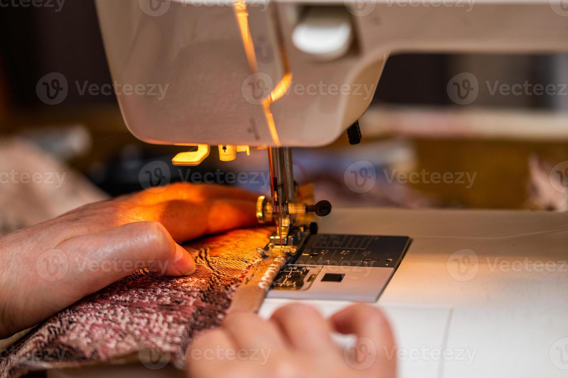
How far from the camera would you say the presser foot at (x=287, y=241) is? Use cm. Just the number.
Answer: 40.9
